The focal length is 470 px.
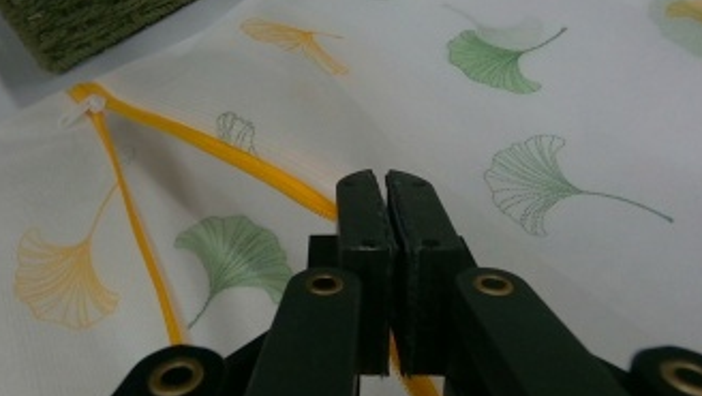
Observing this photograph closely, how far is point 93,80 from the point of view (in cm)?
26.1

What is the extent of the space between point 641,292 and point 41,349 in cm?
20.4

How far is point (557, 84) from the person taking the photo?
20.8 cm

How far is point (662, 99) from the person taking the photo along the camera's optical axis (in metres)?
0.195

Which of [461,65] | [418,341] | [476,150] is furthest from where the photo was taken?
[461,65]

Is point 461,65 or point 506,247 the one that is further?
point 461,65

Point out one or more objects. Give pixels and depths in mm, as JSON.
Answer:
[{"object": "orange zip", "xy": [208, 144], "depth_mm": 212}]

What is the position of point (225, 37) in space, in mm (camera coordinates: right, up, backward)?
(-72, 93, -264)

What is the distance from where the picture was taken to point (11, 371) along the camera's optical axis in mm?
160

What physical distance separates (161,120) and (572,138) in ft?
0.614

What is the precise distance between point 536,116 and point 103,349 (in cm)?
19.0

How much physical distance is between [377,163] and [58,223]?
0.139 meters

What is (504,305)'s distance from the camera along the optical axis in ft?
0.219

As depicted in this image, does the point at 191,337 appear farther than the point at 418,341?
Yes

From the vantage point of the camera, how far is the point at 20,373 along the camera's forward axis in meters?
0.159

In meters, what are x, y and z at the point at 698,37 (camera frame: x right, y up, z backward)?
(0.160, 0.074, -0.214)

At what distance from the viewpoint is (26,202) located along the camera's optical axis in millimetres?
207

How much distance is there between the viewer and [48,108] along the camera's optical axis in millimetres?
248
